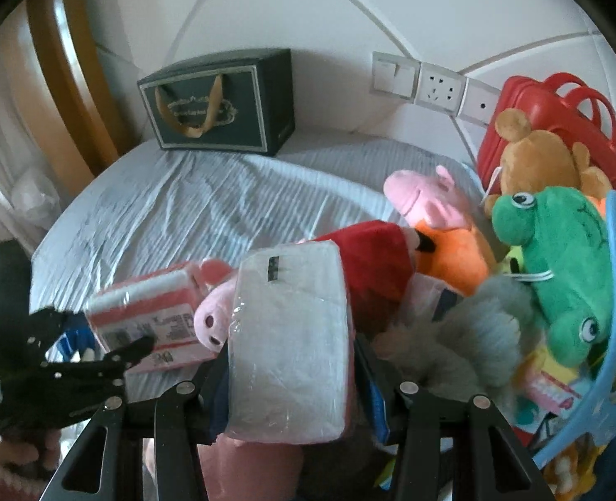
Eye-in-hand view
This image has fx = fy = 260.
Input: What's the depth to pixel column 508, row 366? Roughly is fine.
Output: 4 inches
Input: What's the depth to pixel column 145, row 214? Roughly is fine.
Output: 14 inches
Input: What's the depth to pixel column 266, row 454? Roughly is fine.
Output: 5 inches
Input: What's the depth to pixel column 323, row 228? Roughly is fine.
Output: 12 inches
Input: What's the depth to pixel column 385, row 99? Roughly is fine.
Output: 15 inches
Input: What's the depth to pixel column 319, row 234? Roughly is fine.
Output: 12 inches
